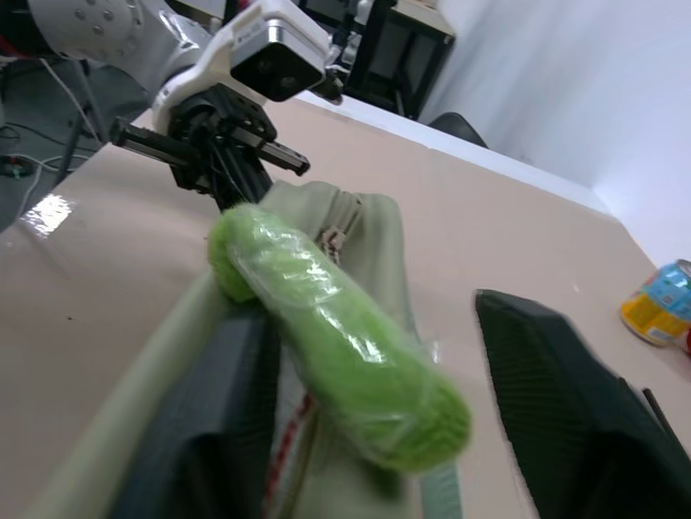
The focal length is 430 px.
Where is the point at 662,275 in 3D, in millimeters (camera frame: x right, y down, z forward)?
(359, 18, 469)

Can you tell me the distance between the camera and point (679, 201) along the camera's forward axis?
24.22 inches

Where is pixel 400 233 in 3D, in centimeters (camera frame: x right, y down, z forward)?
(2.4, -1.0, 17.2)

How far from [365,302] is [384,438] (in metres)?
0.025

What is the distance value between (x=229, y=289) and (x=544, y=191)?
2.614ft

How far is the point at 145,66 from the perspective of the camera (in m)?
0.275

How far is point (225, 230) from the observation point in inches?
3.69

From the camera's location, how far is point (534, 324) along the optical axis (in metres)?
0.075

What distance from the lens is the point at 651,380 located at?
445 mm

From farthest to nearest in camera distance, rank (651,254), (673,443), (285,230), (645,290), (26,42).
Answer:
1. (651,254)
2. (645,290)
3. (26,42)
4. (285,230)
5. (673,443)

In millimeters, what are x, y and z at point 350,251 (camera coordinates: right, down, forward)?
(4, -3, 162)

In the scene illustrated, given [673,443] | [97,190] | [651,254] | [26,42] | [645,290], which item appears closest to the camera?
[673,443]

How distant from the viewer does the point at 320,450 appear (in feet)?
0.315

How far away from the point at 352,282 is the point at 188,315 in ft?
0.135

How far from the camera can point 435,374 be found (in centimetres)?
7.8

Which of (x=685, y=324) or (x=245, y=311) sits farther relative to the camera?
(x=685, y=324)

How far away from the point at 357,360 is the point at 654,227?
74.6cm

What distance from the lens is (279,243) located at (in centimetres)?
8.9

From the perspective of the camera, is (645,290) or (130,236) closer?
(130,236)

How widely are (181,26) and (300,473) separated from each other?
0.277 metres

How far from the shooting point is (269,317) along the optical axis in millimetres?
81

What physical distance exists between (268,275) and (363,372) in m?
0.027

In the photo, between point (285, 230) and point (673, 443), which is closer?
point (673, 443)
